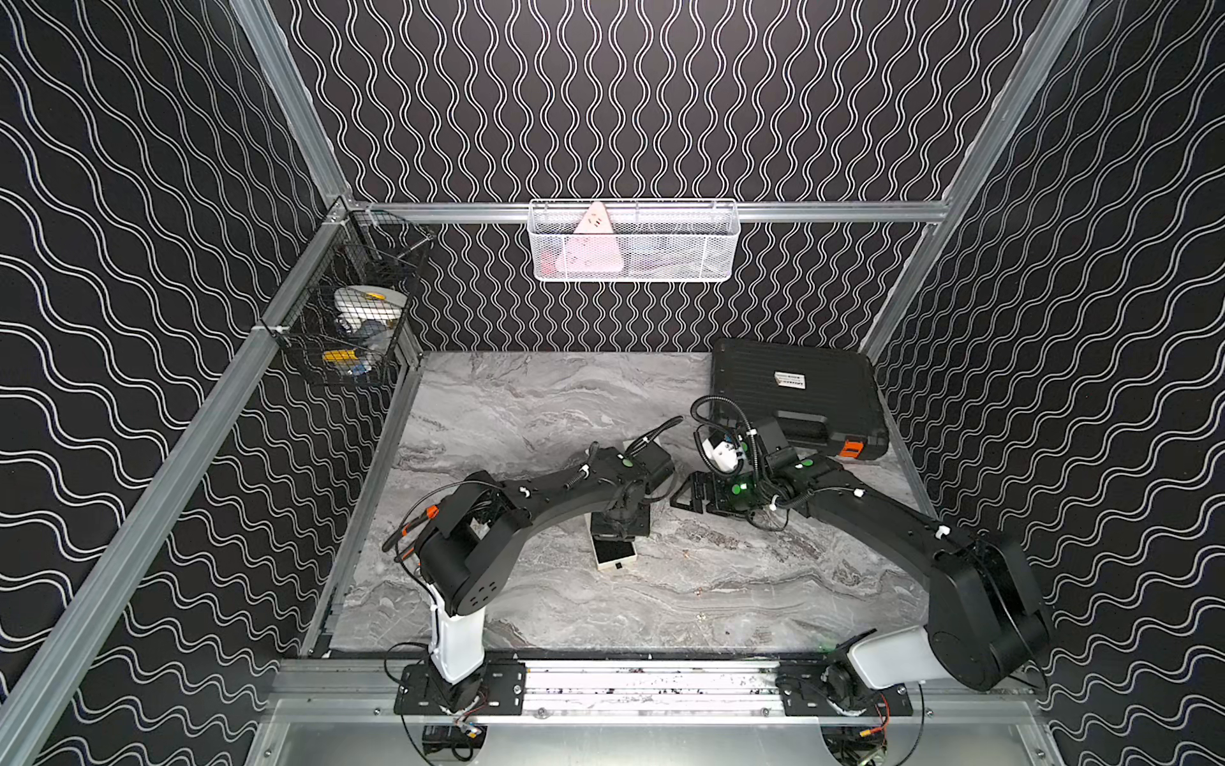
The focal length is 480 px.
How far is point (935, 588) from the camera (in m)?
0.451
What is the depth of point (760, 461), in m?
0.694
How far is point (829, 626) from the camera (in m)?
0.825
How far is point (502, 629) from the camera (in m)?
0.822
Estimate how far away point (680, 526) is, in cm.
94.0
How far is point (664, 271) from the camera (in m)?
0.918
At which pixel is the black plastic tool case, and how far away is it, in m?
(835, 399), 1.051 m
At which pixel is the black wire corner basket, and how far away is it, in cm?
(369, 336), 86.3 cm
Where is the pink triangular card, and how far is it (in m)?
(593, 247), 0.879 m
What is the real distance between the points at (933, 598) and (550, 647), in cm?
59.1
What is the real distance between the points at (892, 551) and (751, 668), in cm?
40.0
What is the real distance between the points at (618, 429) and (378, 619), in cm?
58.7
